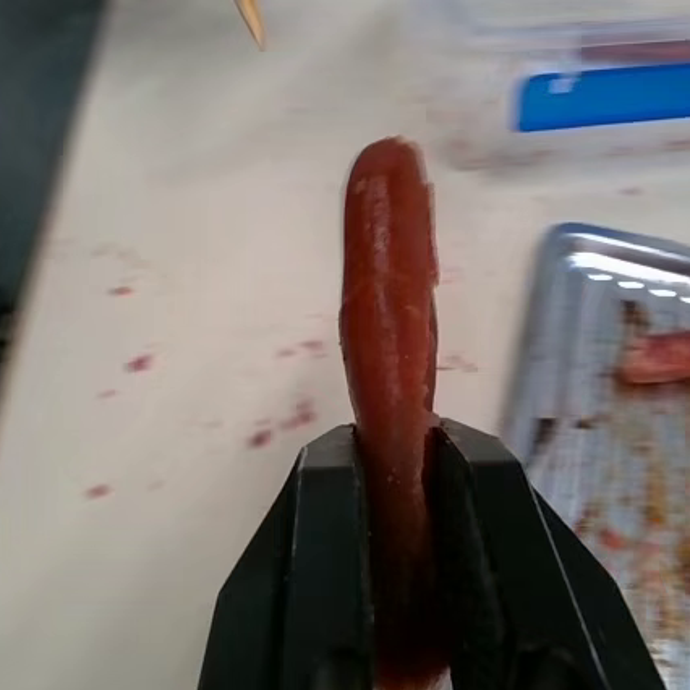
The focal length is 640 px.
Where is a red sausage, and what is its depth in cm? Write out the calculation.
Location: (391, 308)
Edges: (356, 425), (437, 423)
Apparent size = sqrt((437 - 356)**2 + (425 - 423)**2) = 81 px
Actual size ~ 1.1 cm
Depth = focal length * actual size / apparent size = 640 * 1.1 / 81 = 8.7 cm
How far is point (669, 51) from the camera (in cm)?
25.0
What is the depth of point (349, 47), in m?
0.341
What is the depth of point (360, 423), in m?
0.084
